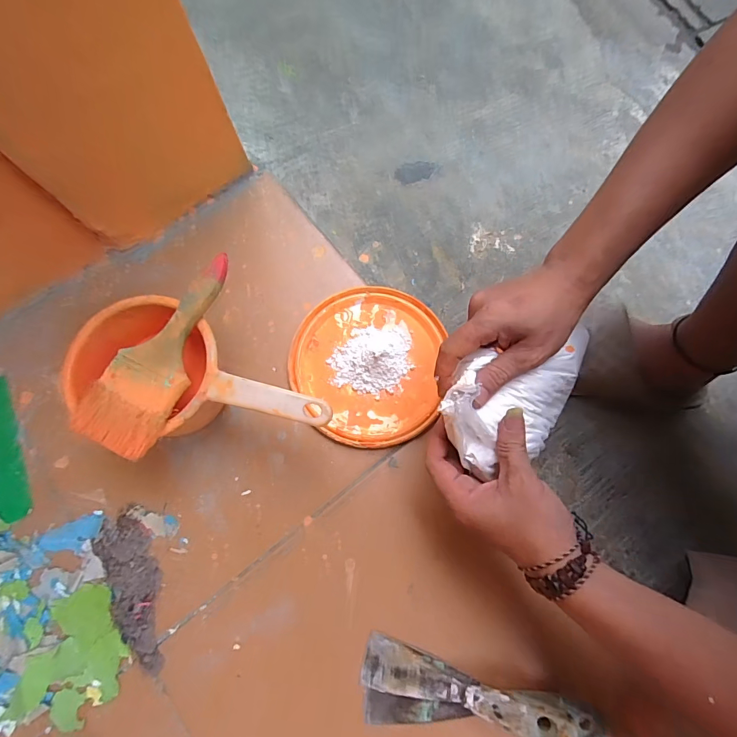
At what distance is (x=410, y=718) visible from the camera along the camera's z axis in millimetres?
366

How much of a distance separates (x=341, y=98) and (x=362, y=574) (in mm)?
629

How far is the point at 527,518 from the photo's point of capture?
0.28 meters

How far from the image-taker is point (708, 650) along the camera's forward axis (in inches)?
9.20

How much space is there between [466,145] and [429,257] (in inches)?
8.94

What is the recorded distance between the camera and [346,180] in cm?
53.9

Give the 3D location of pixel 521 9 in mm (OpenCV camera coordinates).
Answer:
(294, -687, 786)

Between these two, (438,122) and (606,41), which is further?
(606,41)

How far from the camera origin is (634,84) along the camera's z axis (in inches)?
30.39

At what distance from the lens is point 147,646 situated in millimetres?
381

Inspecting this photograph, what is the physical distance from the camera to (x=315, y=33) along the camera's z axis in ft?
2.08

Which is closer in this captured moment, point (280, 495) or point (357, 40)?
point (280, 495)

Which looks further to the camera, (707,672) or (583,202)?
(583,202)

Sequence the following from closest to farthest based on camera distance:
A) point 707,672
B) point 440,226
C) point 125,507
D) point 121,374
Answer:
point 707,672
point 121,374
point 125,507
point 440,226

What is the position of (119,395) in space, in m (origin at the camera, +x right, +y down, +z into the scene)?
(-0.207, 0.023, 0.341)

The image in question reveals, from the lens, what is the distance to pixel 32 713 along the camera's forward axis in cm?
37.4

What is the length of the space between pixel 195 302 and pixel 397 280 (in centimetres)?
23.5

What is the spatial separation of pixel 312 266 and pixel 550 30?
73.4cm

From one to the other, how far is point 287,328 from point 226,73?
40.2 cm

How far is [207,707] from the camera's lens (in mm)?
375

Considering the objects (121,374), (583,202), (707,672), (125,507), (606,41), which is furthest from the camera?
(606,41)

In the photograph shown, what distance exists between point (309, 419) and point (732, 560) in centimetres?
39.3

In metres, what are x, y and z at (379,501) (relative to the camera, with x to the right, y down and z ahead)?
(0.012, 0.135, 0.417)
